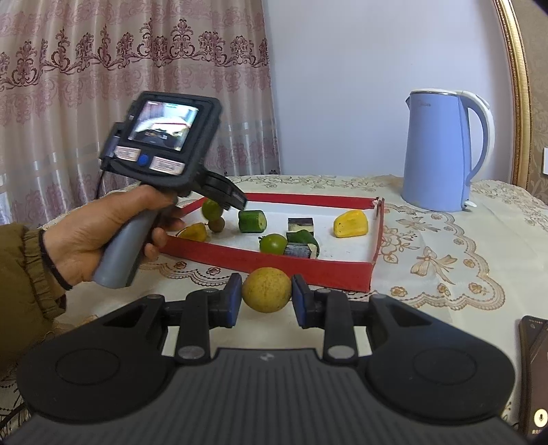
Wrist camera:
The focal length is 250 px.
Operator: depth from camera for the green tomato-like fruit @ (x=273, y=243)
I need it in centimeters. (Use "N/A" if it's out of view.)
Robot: 29.3 cm
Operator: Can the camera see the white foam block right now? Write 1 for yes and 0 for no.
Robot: 0
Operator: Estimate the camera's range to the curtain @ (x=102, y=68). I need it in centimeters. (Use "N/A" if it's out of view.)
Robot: 77.2 cm
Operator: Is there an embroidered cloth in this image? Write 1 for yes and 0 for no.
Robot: 1
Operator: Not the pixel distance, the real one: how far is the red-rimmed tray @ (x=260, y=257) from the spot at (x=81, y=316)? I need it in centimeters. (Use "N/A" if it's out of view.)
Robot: 21.8 cm
